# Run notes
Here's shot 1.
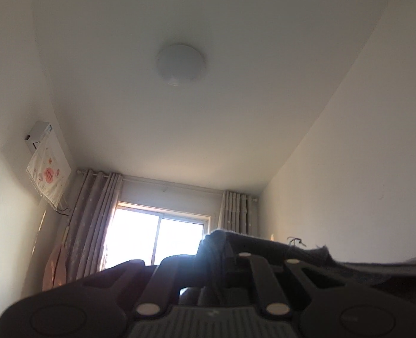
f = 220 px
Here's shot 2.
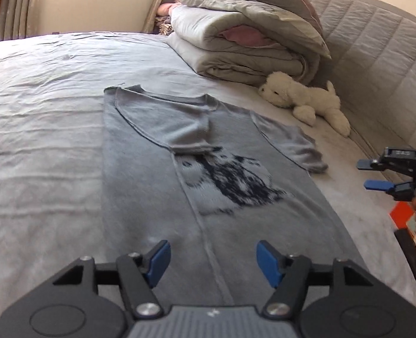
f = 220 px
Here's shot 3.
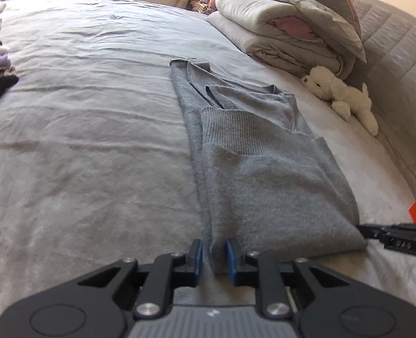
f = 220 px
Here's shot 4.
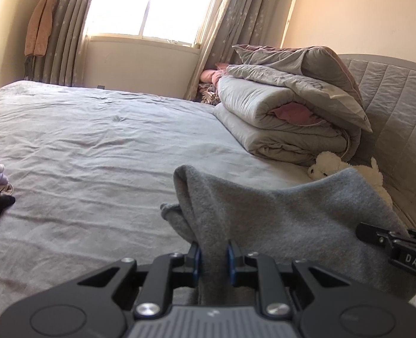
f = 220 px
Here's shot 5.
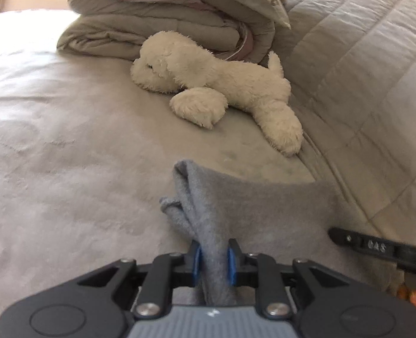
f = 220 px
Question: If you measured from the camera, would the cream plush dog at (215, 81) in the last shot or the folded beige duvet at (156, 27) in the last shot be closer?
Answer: The cream plush dog

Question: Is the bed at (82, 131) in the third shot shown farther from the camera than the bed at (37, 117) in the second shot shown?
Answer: Nope

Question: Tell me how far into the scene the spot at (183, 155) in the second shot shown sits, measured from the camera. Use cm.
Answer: About 33 cm

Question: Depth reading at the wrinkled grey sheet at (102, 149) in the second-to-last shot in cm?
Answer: About 50 cm

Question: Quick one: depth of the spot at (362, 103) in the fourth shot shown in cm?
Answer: About 81 cm

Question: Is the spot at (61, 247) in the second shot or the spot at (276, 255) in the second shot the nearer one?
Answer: The spot at (276, 255) in the second shot

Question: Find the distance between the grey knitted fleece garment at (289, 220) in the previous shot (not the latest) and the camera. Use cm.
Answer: About 19 cm

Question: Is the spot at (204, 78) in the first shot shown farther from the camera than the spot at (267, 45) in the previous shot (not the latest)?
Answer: Nope

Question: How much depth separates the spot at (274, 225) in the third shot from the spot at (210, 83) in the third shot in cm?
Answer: About 19 cm

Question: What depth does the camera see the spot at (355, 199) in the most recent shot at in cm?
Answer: About 29 cm

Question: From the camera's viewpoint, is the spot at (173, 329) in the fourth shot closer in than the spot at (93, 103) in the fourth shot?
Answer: Yep

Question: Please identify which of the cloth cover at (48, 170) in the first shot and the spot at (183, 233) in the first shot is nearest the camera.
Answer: The cloth cover at (48, 170) in the first shot

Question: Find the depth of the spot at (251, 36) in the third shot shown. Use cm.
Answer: About 67 cm

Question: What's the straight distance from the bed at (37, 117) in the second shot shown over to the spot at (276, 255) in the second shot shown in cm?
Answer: About 43 cm

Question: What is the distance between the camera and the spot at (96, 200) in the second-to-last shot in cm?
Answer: About 32 cm

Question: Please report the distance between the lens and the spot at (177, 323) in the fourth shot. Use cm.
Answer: About 5 cm

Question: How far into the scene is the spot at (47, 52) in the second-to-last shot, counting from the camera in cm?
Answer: About 166 cm

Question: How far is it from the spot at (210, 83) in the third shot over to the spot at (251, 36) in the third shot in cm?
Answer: About 46 cm

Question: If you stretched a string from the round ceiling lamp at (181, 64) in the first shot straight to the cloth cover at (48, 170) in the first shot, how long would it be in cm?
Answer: About 161 cm

